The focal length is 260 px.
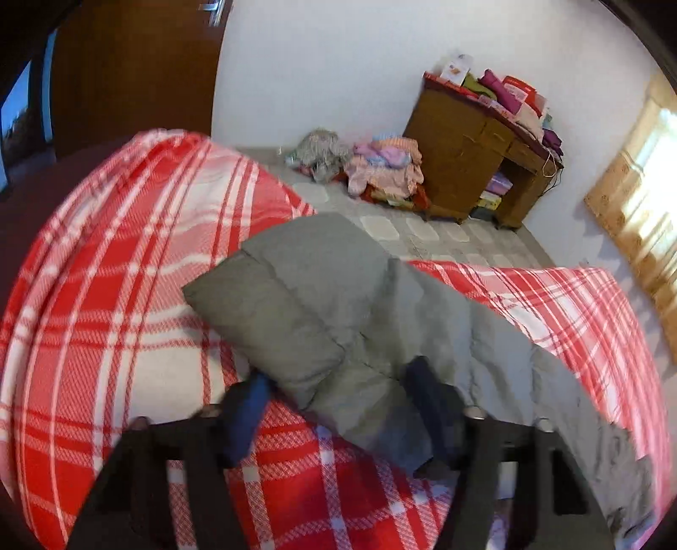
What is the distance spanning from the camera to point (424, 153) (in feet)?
4.481

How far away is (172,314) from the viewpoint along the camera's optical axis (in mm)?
118

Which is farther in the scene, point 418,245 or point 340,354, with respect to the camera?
point 418,245

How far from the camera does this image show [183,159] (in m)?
0.205

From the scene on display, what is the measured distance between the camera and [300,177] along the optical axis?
1369 mm

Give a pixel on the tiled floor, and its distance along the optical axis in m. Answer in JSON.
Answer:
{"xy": [427, 236], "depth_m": 1.368}

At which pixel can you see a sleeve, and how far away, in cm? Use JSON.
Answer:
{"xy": [295, 305], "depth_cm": 11.4}

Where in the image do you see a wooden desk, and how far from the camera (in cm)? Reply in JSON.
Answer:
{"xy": [470, 156], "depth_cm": 113.3}

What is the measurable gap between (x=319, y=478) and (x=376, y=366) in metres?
0.063

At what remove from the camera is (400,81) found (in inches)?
45.89

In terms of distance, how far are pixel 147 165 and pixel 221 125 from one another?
4.303 ft

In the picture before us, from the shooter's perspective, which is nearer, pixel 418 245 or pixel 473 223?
pixel 418 245

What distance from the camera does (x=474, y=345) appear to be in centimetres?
15.1

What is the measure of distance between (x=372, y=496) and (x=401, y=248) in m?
1.205

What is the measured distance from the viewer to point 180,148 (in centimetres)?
21.5

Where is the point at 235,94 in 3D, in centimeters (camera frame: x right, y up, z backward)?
(-56.9, 104.4, -99.1)

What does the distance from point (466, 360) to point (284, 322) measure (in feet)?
0.357

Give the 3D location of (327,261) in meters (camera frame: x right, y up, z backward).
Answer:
(-0.008, 0.017, -0.143)

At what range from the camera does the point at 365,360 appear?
123mm

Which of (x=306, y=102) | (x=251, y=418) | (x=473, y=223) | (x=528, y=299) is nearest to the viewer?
(x=251, y=418)
